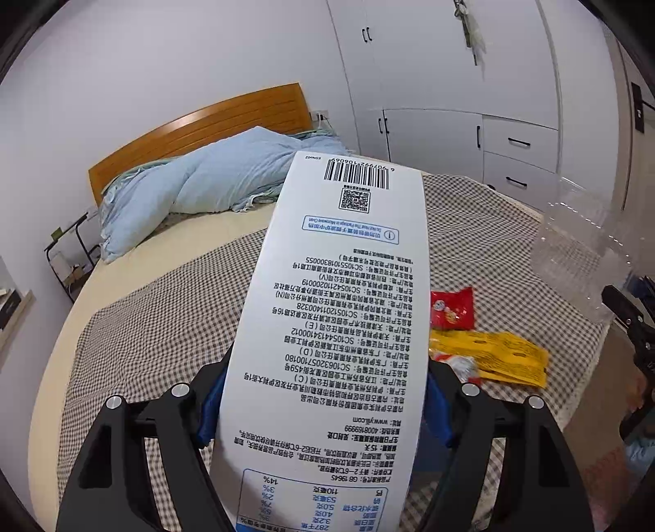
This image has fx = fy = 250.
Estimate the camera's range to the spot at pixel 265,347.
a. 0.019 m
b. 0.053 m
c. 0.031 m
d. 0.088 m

d. 0.088 m

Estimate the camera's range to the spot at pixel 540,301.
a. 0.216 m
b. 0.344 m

b. 0.344 m

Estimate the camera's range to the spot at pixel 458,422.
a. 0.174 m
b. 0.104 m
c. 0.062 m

c. 0.062 m

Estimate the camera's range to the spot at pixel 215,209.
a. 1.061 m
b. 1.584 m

a. 1.061 m

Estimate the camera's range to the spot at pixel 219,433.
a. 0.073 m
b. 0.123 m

a. 0.073 m

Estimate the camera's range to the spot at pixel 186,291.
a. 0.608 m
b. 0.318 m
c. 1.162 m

a. 0.608 m

